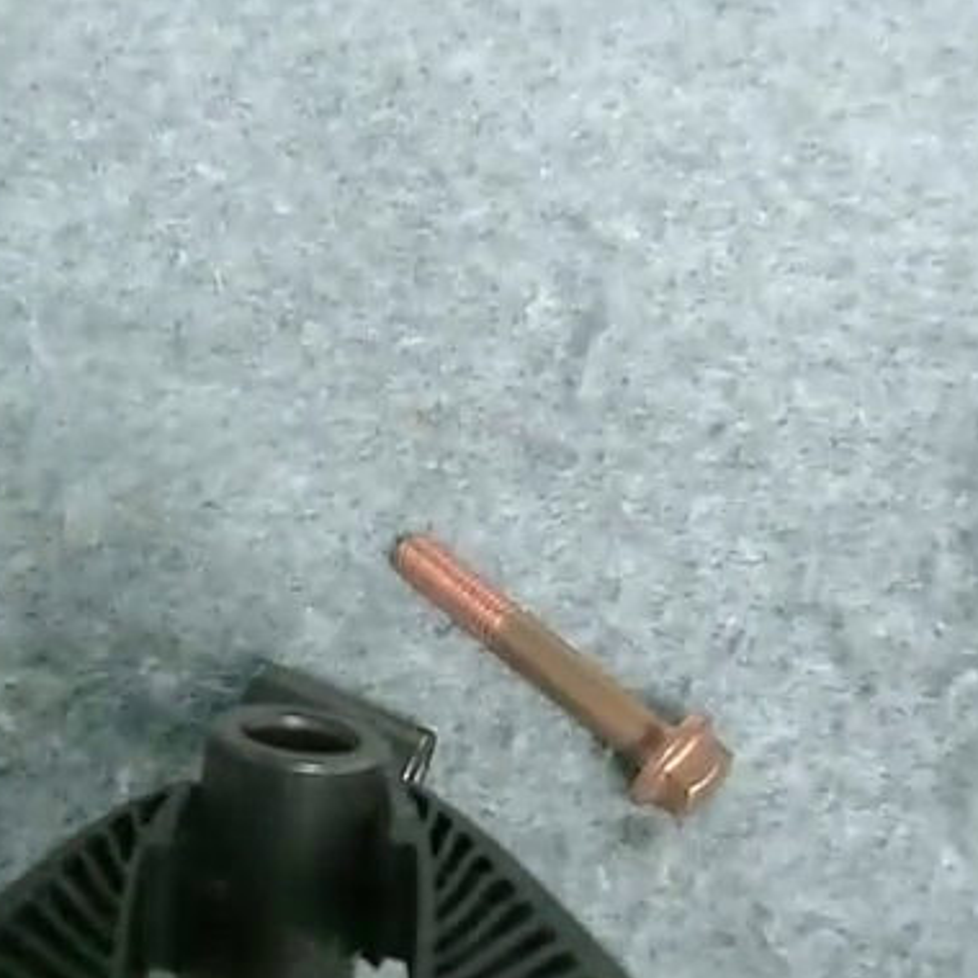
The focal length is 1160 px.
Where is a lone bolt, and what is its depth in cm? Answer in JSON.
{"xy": [559, 678], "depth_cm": 21.2}
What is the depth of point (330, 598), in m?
0.230
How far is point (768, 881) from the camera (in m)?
0.200
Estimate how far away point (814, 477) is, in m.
0.238
